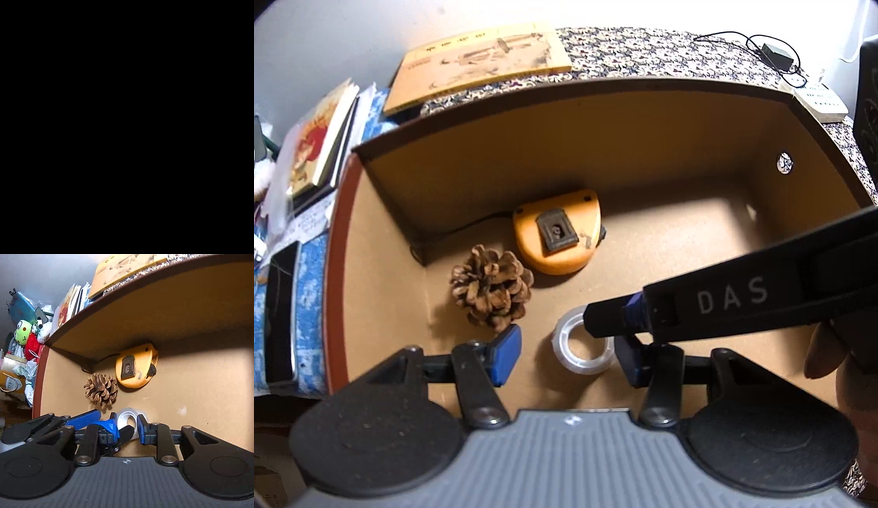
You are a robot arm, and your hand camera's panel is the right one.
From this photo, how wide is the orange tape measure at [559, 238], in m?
approx. 0.059 metres
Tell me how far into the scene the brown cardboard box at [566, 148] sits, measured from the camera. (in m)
approx. 0.174 metres
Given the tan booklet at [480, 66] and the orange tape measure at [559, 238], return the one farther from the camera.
the tan booklet
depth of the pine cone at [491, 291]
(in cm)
approx. 16.5 centimetres
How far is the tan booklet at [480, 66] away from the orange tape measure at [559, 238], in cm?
approx. 28.4 centimetres
